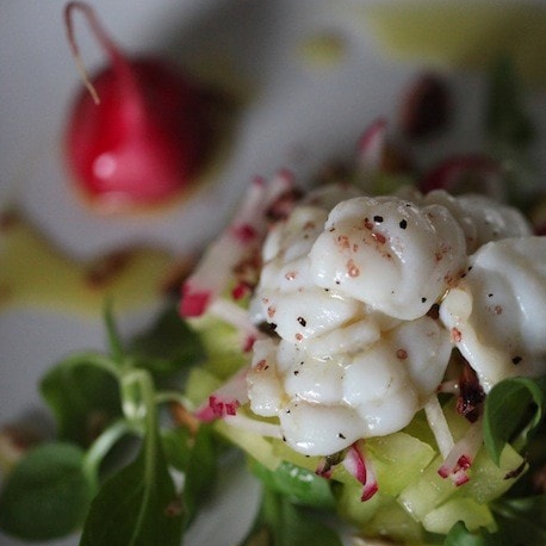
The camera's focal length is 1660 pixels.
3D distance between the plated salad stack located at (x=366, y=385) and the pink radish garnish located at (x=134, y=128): 10 cm
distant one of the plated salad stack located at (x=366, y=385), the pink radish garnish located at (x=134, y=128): the pink radish garnish
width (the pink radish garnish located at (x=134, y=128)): 3 cm
